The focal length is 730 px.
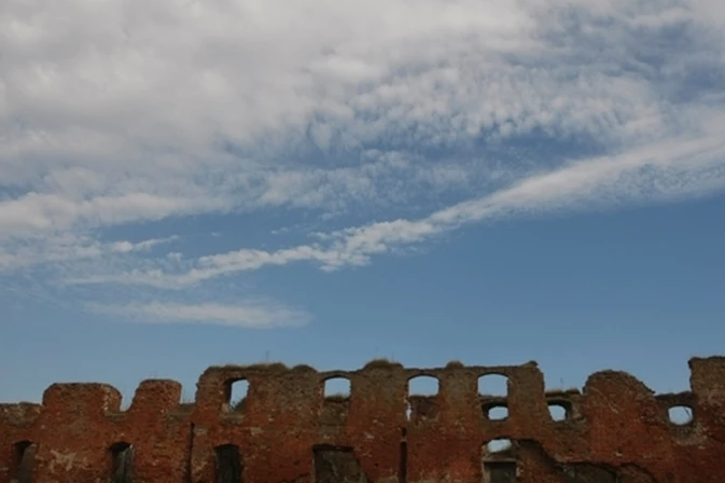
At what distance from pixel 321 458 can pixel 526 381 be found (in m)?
8.95

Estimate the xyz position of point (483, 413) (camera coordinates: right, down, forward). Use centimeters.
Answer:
(413, 588, 2492)

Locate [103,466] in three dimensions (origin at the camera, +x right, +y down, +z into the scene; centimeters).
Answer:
(-899, 784, 2623)

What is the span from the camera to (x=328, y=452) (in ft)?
94.3

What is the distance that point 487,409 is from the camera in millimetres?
25762

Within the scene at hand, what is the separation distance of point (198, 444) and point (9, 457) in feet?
23.0

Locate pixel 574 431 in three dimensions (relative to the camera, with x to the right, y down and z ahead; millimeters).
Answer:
(7010, 6285, 23928)

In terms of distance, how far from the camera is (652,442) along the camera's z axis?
23370 mm

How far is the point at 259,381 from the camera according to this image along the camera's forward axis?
26.3 m

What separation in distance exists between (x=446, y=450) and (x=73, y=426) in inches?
523

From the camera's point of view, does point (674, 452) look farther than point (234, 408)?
No

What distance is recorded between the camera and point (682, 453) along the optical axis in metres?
23.1

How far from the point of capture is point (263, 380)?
26312mm

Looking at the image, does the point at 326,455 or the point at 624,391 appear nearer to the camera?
the point at 624,391

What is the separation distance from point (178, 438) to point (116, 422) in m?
2.39

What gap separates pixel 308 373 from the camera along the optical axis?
26221mm

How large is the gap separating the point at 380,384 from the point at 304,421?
292 centimetres

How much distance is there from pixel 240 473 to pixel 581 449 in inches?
458

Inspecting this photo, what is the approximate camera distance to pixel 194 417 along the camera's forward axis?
26.3 meters

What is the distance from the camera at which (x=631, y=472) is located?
2332 centimetres
